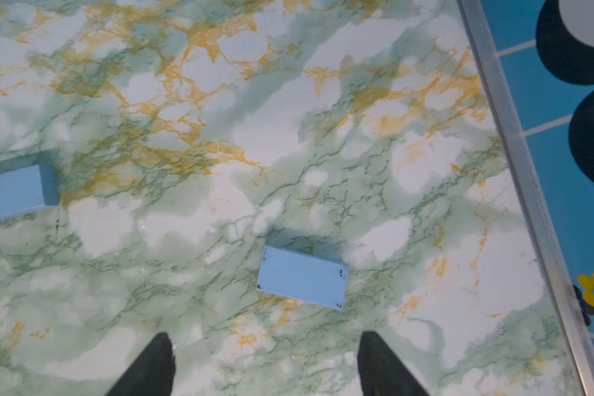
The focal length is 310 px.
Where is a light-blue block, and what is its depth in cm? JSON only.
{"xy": [18, 192], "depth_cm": 21.5}
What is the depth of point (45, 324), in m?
0.22
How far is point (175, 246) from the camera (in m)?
0.23
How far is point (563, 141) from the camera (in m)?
0.27
